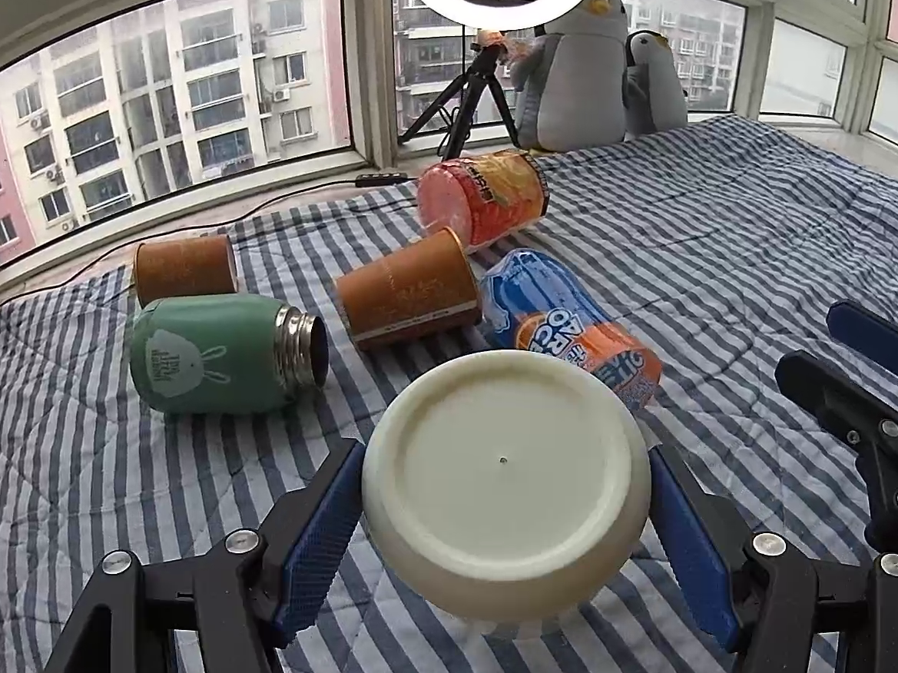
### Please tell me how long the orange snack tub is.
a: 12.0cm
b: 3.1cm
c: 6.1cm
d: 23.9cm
a

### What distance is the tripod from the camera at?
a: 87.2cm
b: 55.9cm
b

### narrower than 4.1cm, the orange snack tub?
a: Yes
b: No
b

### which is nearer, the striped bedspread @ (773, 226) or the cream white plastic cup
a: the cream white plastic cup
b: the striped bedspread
a

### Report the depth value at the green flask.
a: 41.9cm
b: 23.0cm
b

